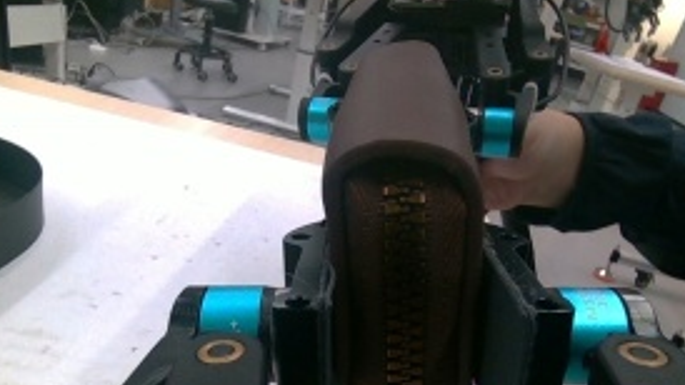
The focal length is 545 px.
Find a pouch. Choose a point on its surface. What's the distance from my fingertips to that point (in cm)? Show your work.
Where the fingertips would meet: at (398, 298), depth ≈ 11.4 cm
Pouch: at (403, 273), depth ≈ 8.8 cm
Forward = object depth - fingertip depth = 8.8 - 11.4 = -2.6 cm
Right of the fingertips ≈ -0.1 cm
Down from the fingertips ≈ -0.6 cm
Total distance = sqrt(forward^2 + right^2 + down^2) = sqrt((-2.6)^2 + (-0.1)^2 + (-0.6)^2) = 2.7 cm
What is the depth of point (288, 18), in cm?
515.4
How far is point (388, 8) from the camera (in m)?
0.218
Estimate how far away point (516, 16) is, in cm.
21.0
